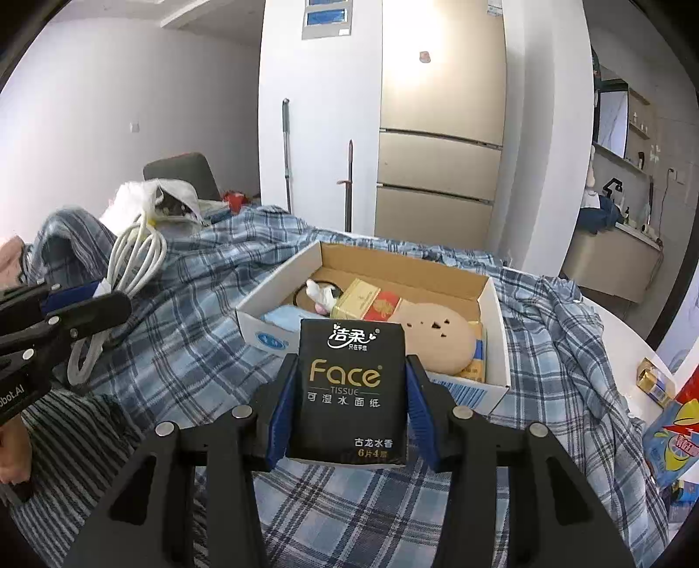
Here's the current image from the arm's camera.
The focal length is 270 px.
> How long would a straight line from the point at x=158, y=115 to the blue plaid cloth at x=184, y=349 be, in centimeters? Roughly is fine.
285
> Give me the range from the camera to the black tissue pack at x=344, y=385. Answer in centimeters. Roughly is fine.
10
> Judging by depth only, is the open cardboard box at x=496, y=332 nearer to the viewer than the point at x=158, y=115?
Yep.
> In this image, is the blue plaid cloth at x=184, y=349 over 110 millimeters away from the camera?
Yep.
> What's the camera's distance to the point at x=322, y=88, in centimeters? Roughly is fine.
130
